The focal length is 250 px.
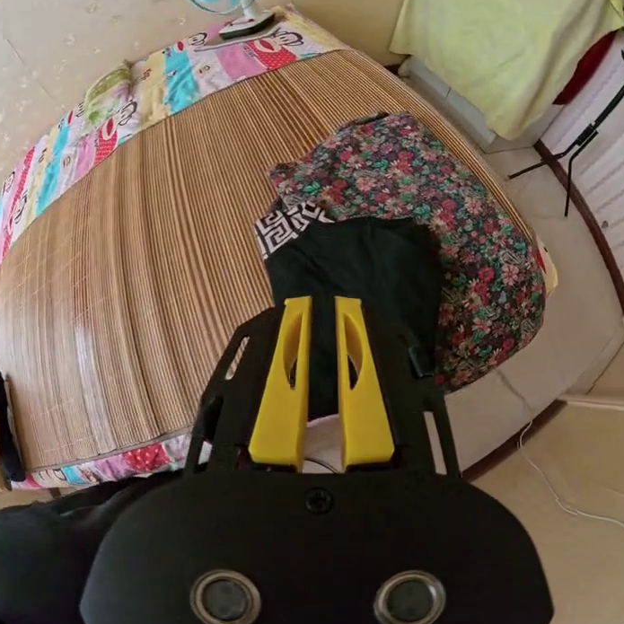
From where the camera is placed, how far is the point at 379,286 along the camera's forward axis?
0.38 m

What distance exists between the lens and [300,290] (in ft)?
1.35

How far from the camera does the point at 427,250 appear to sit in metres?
0.38

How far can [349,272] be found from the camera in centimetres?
39.8

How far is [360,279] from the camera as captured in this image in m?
0.39

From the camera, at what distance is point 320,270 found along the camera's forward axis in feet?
1.36

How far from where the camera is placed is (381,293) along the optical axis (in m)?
0.37

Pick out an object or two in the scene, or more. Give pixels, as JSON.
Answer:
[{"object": "floral clothes", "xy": [444, 208]}, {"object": "black garment", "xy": [364, 262]}]
